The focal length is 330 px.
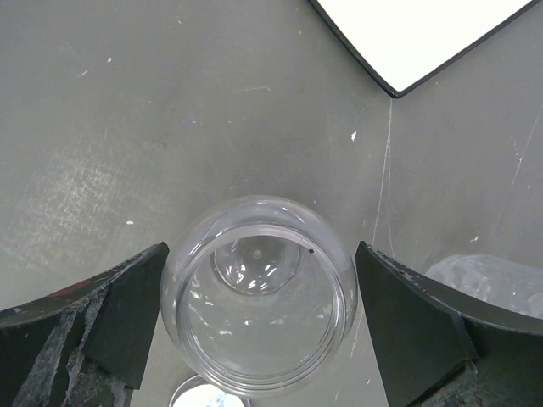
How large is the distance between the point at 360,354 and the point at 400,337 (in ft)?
0.47

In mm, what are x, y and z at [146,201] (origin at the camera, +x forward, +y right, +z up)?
(217, -82, 3)

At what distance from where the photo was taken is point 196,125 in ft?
0.72

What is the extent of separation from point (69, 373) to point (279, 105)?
0.19m

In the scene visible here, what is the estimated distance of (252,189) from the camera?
222mm

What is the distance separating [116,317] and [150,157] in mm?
140

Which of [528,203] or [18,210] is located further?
[528,203]

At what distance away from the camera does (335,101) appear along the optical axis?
0.22 metres

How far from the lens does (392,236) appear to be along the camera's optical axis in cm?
22.9

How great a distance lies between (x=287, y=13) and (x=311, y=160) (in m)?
0.10

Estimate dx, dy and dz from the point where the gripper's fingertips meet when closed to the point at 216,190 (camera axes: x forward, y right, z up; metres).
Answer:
(0.071, -0.032, 0.031)

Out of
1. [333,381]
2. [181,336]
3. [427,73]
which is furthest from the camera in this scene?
[333,381]

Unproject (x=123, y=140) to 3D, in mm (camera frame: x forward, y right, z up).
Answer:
(216, -96, 43)

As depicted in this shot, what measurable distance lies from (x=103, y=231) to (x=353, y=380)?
0.20 meters

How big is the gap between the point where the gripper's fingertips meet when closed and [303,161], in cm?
9.4

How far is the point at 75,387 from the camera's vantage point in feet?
0.25

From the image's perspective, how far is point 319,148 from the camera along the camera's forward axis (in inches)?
8.83

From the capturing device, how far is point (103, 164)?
0.21 m

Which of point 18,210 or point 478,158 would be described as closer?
point 18,210

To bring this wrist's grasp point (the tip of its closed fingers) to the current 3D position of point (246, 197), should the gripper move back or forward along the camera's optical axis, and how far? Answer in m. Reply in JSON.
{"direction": "forward", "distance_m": 0.072}

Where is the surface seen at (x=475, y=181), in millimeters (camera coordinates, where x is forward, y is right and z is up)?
(233, 144, 17)

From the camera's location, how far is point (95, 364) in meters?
0.09

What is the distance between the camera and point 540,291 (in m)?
0.24

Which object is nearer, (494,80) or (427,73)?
(427,73)

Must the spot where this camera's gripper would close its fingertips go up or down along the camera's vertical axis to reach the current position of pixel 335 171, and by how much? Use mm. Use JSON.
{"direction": "up", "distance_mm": 44}

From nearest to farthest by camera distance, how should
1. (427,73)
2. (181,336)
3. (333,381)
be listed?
(181,336), (427,73), (333,381)
